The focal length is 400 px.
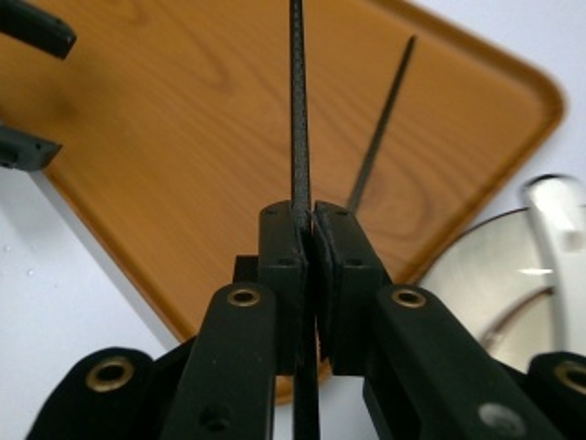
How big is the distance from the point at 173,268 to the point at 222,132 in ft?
0.299

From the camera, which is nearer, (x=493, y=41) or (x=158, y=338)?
(x=158, y=338)

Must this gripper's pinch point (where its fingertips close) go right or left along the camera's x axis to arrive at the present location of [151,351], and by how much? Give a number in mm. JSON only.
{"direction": "left", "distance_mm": 69}

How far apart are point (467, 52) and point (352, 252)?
25.0 centimetres

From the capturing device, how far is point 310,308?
0.093 metres

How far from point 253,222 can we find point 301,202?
0.118m

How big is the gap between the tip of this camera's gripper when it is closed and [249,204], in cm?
11.2

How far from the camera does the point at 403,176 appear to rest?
9.03 inches

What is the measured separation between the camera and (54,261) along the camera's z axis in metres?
0.205

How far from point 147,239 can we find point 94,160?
0.067 m

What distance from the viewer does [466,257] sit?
0.606 feet

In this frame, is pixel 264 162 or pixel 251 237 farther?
pixel 264 162

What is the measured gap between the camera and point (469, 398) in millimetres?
51

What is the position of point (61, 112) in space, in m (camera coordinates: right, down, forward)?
(-0.152, -0.071, 0.252)

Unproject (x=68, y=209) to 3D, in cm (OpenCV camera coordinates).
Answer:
(-12.8, -0.6, 21.9)

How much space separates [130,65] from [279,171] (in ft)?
0.458

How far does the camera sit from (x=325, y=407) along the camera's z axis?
17.4 centimetres

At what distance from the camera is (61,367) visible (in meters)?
0.180

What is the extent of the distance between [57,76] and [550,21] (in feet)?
1.155

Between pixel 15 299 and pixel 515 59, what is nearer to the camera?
pixel 15 299

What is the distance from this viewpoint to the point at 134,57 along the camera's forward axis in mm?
276

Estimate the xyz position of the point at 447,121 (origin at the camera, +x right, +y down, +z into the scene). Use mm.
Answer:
(94, -60, 249)

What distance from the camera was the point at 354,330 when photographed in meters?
0.079

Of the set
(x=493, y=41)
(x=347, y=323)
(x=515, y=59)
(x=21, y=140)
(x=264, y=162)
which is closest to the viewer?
(x=347, y=323)

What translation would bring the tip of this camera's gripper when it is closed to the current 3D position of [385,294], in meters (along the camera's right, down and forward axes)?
(0.015, 0.007, -0.039)

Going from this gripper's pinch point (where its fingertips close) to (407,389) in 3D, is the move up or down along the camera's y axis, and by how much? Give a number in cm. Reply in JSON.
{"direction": "down", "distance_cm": 1.8}

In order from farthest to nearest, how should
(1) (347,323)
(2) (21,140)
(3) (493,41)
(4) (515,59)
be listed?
(3) (493,41)
(4) (515,59)
(2) (21,140)
(1) (347,323)
